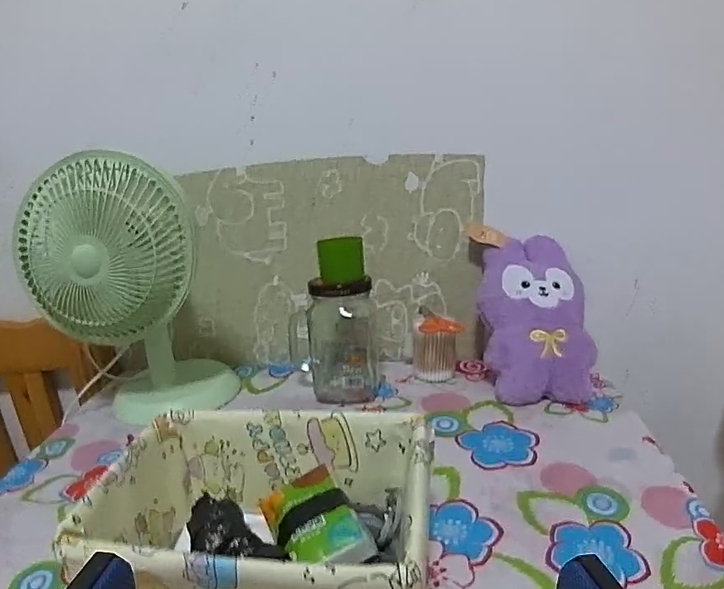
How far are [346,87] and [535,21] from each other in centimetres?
27.4

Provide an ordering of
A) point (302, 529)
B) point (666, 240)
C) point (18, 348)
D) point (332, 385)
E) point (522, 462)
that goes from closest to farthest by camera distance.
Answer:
1. point (302, 529)
2. point (522, 462)
3. point (332, 385)
4. point (666, 240)
5. point (18, 348)

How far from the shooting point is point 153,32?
0.63m

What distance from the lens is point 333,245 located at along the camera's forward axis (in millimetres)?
560

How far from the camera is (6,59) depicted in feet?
2.08

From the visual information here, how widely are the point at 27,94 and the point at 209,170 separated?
359 millimetres

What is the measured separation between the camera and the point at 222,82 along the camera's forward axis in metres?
0.65

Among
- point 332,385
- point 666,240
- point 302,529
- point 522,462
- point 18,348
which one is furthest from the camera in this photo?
point 18,348

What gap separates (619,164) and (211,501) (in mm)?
653

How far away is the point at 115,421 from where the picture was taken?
0.57 meters

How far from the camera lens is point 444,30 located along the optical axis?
0.61m

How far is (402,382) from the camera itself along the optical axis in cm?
64.2

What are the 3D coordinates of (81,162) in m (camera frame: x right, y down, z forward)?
(-0.279, -0.150, 0.456)

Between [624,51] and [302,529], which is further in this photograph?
[624,51]

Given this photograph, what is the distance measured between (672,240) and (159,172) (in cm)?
67.3

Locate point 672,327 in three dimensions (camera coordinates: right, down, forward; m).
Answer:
(0.471, 0.025, 0.678)

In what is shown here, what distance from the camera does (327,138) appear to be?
26.00 inches

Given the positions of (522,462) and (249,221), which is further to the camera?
(249,221)

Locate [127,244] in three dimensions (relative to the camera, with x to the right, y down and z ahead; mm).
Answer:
(-230, -59, 472)

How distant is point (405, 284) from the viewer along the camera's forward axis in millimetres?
698

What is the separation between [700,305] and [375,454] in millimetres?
618

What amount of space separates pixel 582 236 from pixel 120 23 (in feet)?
2.38
